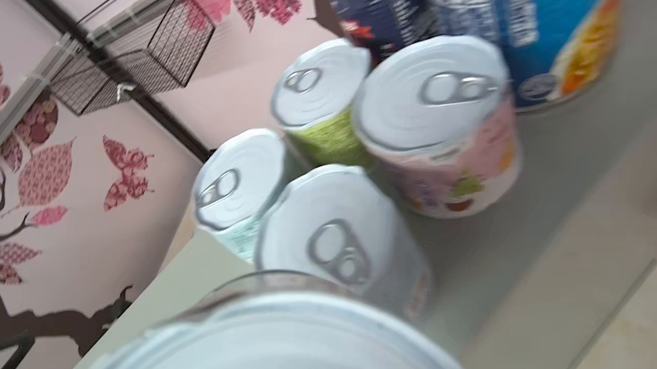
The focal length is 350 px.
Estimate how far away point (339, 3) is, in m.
0.23
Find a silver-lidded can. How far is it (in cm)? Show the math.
Pixel: (244, 176)
Edge pixels: (214, 236), (273, 131)
Apparent size = √((273 − 214)² + (236 − 131)²) = 120 px
Actual size ≈ 7.4 cm
Depth = focal length × actual size ÷ apparent size = 350 × 7.4 ÷ 120 = 21.6 cm
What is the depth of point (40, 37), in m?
0.77
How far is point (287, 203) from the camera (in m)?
0.19
